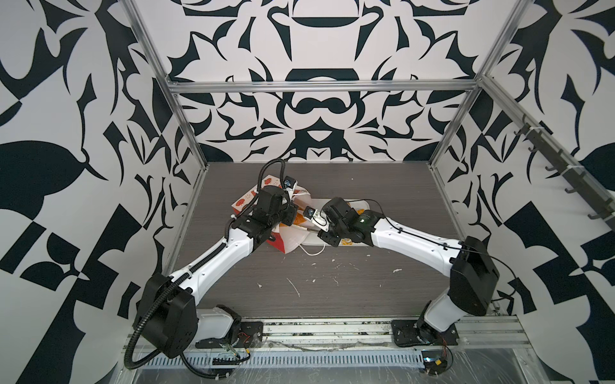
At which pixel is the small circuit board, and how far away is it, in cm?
(435, 362), 71.1 cm
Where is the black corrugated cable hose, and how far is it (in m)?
(128, 352), 0.354 m
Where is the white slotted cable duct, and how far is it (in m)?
(313, 358), 0.715 m
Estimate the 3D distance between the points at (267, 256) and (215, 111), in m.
0.66
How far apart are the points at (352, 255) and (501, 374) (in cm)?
52.3
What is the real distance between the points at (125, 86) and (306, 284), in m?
0.87
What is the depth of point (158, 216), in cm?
91.3
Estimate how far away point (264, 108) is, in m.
1.05
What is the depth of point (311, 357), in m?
0.72
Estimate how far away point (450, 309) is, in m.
0.55
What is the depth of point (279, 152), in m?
1.23
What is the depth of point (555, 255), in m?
0.66
